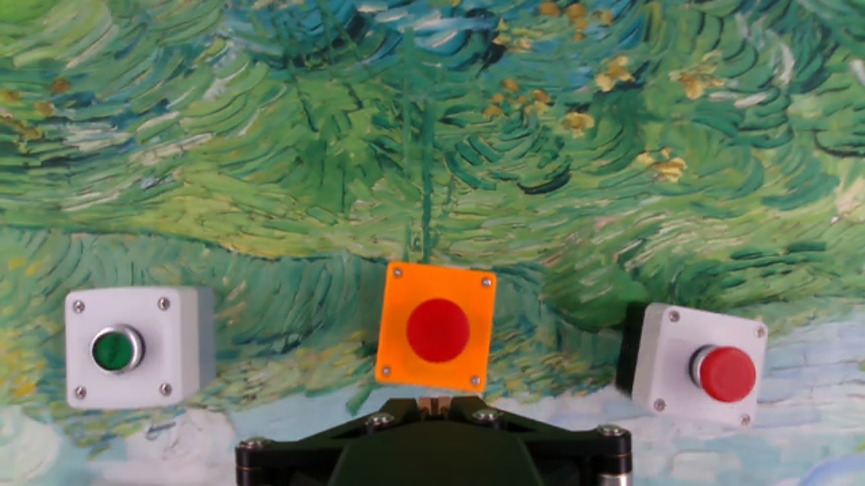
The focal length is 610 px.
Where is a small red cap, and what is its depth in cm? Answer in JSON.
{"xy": [437, 319], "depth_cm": 37.7}
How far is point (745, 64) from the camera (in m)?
0.478
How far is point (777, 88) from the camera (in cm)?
47.9
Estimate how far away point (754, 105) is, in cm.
47.7
